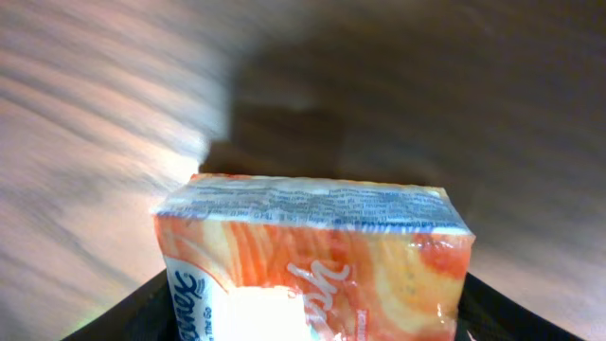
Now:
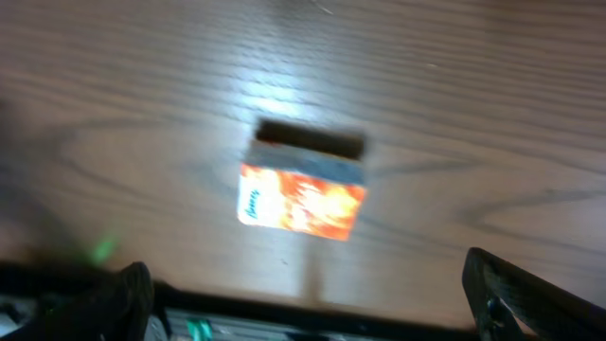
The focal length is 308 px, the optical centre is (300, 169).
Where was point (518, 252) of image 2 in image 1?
out of view
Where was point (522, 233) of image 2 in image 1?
out of view
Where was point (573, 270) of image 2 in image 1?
out of view
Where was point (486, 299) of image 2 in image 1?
on the gripper
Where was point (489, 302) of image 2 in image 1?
on the gripper
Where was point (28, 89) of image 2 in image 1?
[23, 104]
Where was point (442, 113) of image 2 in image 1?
out of view
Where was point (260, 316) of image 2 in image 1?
out of view
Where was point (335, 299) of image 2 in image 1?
out of view
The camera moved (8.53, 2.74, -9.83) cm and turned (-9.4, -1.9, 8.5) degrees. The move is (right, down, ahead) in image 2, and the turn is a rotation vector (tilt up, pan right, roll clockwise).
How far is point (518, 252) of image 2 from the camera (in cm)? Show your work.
Same point in image 1: out of view, so can't triangulate
Depth by eye ~ 24.0 cm
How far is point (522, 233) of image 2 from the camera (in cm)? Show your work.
Same point in image 1: out of view, so can't triangulate
Depth by eye ~ 22.8 cm
